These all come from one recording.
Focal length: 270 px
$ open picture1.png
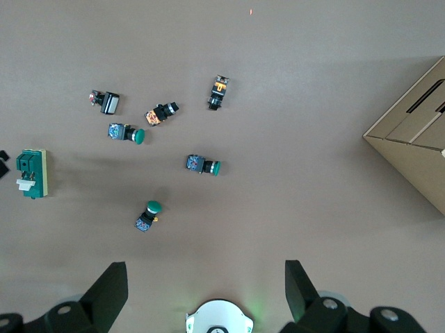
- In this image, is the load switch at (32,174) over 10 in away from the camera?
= Yep.
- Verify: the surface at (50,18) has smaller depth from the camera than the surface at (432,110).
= Nope.
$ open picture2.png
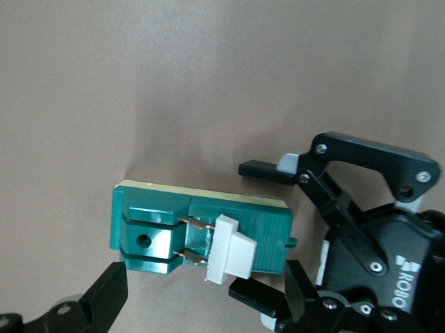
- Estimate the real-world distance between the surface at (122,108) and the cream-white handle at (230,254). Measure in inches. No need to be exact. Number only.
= 5
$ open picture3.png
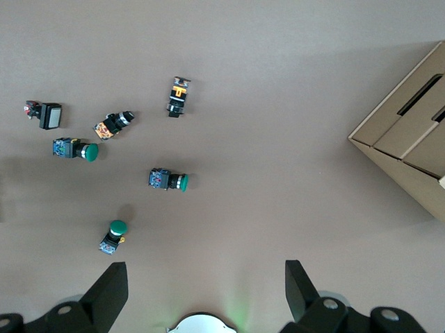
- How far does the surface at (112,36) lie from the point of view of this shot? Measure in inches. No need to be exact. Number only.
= 20
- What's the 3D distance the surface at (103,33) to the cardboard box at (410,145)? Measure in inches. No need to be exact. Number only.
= 22
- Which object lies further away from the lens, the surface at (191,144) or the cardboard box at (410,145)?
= surface at (191,144)
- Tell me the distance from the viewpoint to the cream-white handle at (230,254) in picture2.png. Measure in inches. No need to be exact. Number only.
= 6
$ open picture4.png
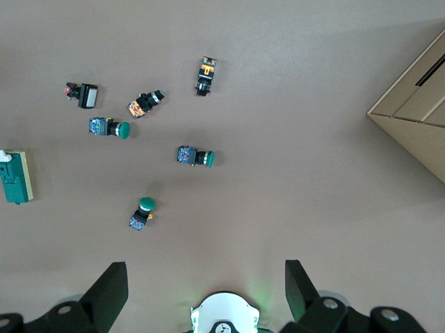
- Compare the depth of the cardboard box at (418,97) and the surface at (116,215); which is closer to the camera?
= cardboard box at (418,97)
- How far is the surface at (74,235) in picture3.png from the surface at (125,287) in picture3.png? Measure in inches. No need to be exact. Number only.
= 23
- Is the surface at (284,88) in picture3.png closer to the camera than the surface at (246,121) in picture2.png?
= Nope.
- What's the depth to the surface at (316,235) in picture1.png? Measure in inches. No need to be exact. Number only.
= 28
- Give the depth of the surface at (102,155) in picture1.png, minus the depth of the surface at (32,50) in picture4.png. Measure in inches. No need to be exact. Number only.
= 5
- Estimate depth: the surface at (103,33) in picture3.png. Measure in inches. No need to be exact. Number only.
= 20
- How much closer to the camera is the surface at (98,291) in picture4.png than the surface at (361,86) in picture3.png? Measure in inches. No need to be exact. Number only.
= 16
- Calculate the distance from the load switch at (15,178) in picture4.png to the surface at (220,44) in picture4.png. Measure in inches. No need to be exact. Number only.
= 22
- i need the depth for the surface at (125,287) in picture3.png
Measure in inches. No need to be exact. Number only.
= 6
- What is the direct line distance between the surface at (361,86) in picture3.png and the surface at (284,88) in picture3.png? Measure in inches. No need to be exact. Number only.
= 6
